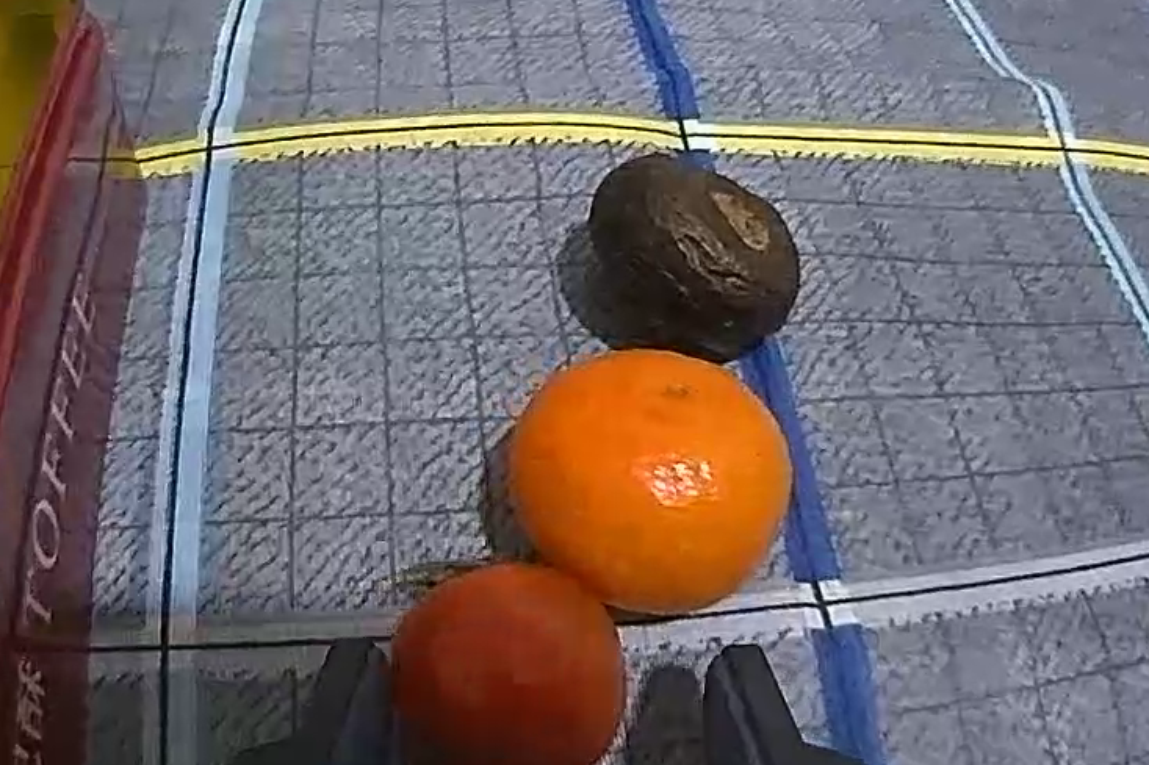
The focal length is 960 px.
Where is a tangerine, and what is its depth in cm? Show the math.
Location: (647, 468)
Edge pixels: (534, 397), (765, 552)
Size in the image = sqrt((765 - 534)^2 + (552 - 397)^2) = 278 px
Physical size ≈ 3.8 cm
Depth = focal length * physical size / size in the image = 960 * 3.8 / 278 = 13.1 cm
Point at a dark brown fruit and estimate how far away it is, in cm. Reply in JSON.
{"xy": [698, 265], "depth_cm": 15.1}
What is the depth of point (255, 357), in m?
0.17
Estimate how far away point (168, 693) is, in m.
0.13
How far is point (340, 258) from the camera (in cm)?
18.0
